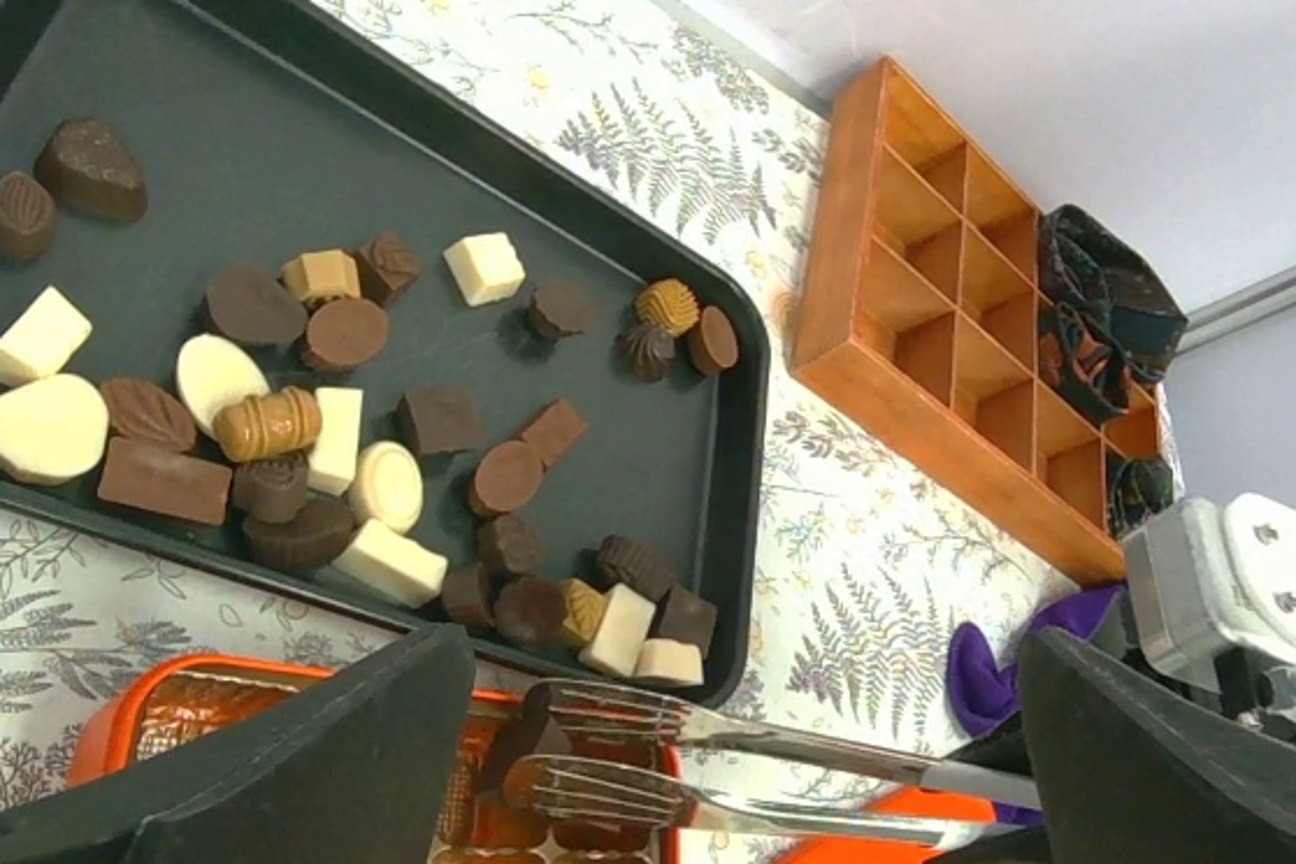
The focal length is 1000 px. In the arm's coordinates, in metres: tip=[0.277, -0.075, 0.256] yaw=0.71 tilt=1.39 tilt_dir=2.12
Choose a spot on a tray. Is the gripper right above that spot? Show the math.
Tray: at (235, 184)
Where the gripper would land: (240, 833)
Gap right in the picture ≈ -0.057 m
Gap up in the picture ≈ 0.233 m
Picture right, in the arm's axes = (cos(yaw), sin(yaw)) = (cos(0.71), sin(0.71)) = (0.758, 0.652)
Picture up, in the arm's axes = (-sin(yaw), cos(yaw)) = (-0.652, 0.758)
Move = gap right * picture right + gap up * picture up = -0.057 * (0.758, 0.652) + 0.233 * (-0.652, 0.758) = (-0.195, 0.139) m
Goal = tip + move = (0.277, -0.075) + (-0.195, 0.139) = (0.082, 0.064) m
Length of the move = sqrt((-0.195)^2 + 0.139^2) = 0.239 m
Lined up (within 0.02 m)? 0.239 >= 0.02, so no
